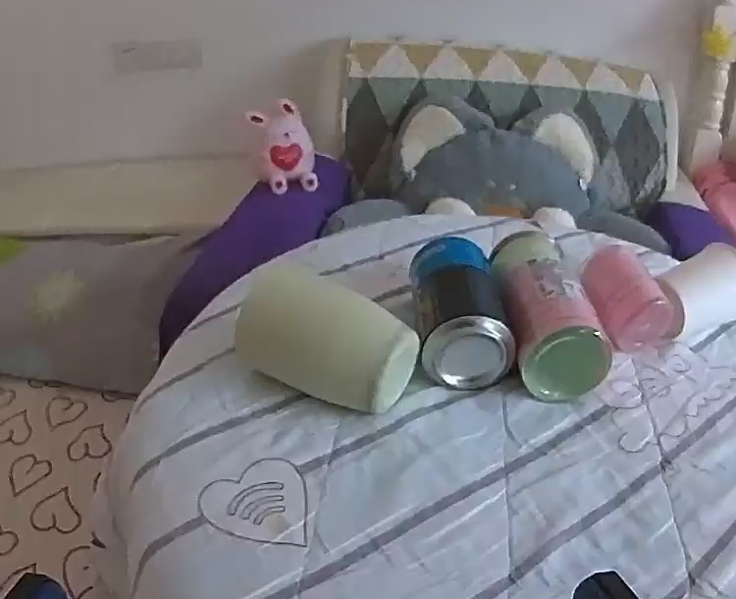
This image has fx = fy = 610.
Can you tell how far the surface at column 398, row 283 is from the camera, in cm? 53.3
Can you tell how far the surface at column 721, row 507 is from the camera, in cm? 32.2
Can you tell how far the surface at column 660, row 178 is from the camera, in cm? 112.4
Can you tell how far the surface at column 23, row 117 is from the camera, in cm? 154.4
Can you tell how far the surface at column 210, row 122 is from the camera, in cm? 148.8
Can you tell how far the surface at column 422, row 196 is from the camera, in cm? 109.5
